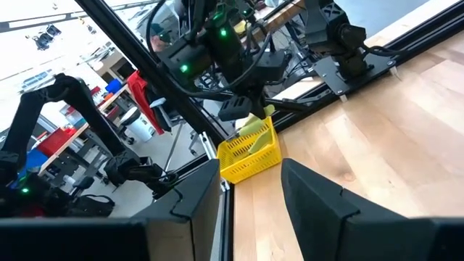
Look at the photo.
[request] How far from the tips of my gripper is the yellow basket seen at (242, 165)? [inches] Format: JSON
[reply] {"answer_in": 15.6}
